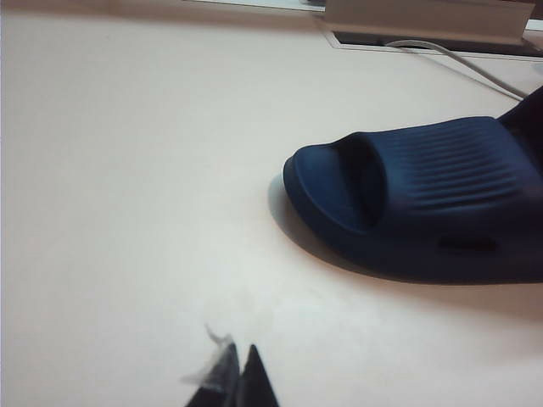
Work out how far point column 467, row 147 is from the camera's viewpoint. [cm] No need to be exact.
The photo places point column 467, row 147 at a depth of 24 cm.

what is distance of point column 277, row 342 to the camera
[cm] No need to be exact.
The depth of point column 277, row 342 is 20 cm.

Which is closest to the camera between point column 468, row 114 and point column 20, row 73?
Looking at point column 468, row 114 and point column 20, row 73, what sits nearer the lens is point column 20, row 73.

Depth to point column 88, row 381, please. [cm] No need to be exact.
Seen from the camera, point column 88, row 381 lies at a depth of 17 cm.

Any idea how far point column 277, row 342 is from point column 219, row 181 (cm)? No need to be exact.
The Euclidean distance from point column 277, row 342 to point column 219, row 181 measures 13 cm.

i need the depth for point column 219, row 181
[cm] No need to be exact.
Point column 219, row 181 lies at roughly 29 cm from the camera.

